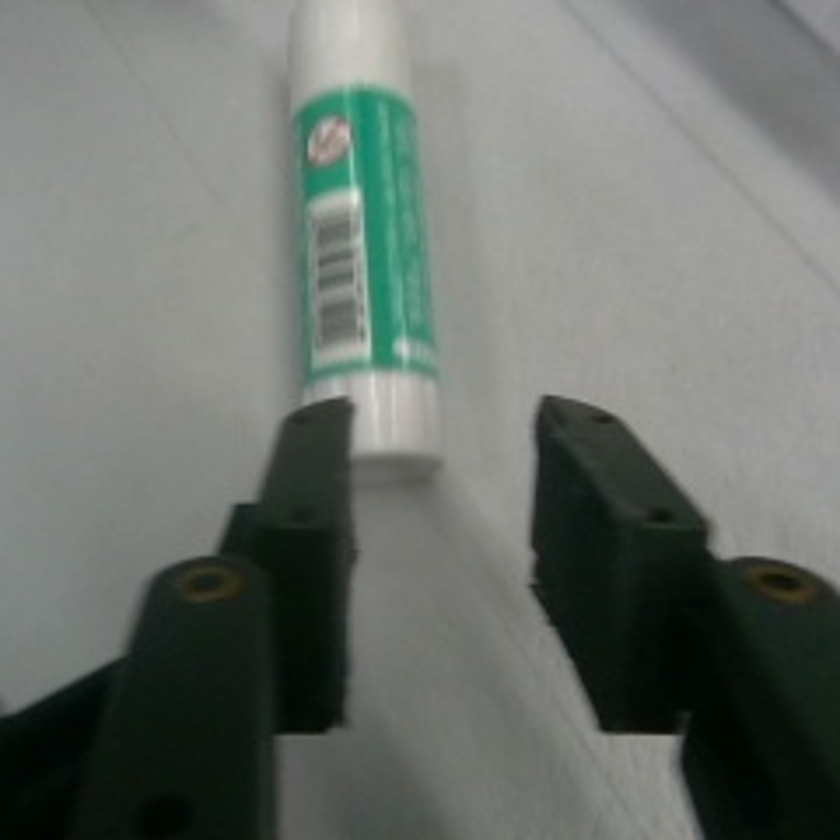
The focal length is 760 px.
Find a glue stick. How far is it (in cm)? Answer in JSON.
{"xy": [358, 222], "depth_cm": 13.5}
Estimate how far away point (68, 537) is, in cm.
15.2
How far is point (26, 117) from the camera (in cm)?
17.9
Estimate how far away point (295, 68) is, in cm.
15.2
